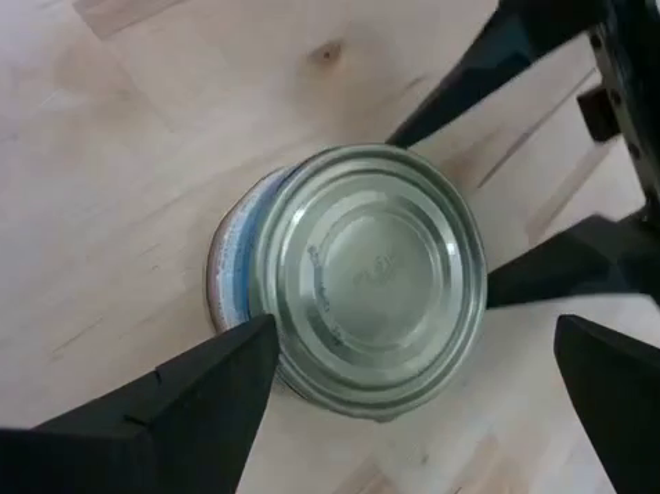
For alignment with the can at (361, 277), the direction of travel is left.
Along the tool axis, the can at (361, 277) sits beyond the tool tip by 0.7 inches.
